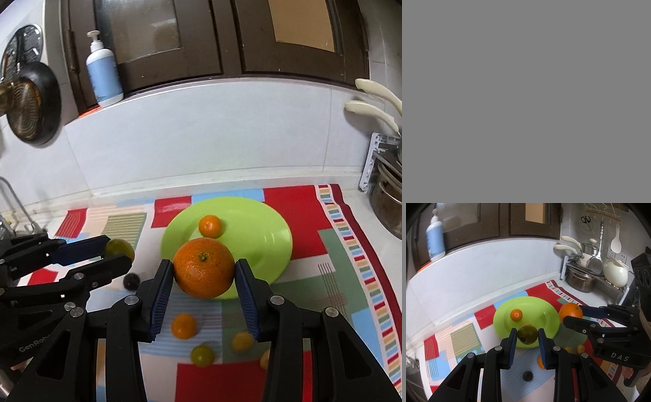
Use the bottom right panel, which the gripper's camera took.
Of the small orange at 516,315 and the green fruit at 528,334, which has the smaller depth? Reply in plain English.
=> The green fruit sits closer.
How wide is the small orange at 516,315, so I know how far to open the claw? Reply in plain English.
=> Approximately 1.6 inches.
